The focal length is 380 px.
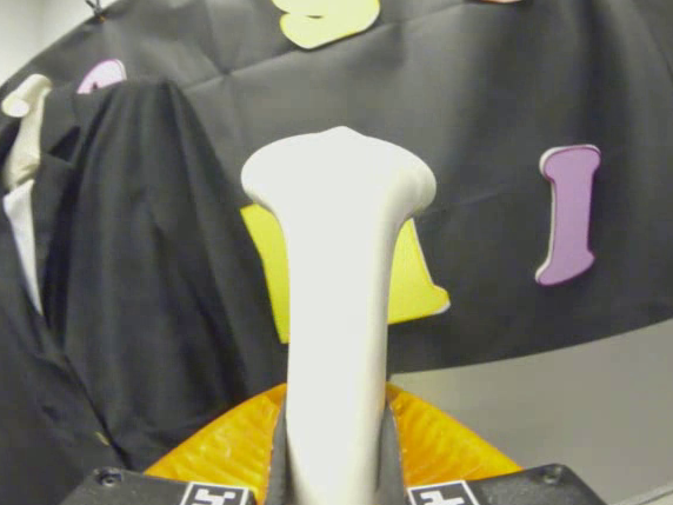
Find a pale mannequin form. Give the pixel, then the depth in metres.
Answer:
(26,148), 0.322 metres

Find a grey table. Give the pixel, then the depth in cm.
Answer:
(612, 406), 27.3 cm

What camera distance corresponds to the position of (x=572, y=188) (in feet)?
1.761

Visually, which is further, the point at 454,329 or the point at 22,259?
the point at 454,329

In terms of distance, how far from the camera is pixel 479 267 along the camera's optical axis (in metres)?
0.613

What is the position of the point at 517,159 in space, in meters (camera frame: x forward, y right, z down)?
(0.546, 0.292, -0.169)

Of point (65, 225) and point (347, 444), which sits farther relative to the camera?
point (65, 225)

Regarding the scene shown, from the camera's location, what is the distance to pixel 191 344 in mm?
301

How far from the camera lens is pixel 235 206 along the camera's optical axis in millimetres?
336

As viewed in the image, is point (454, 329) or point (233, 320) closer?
point (233, 320)

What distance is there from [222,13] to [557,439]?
3.044 feet

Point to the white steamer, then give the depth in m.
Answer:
(334,326), 0.122 m

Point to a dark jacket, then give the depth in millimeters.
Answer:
(104, 279), 294 millimeters

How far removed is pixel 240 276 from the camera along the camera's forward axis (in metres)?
0.316

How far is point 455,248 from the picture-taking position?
2.009ft

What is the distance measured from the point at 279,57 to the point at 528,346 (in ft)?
2.525

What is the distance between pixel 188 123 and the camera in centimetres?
31.2

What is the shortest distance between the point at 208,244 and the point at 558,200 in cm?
54.2

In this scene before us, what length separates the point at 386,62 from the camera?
0.553 meters

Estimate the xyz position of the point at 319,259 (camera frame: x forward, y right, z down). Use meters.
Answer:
(0.133, -0.006, 0.003)

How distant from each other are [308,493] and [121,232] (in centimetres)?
28.6
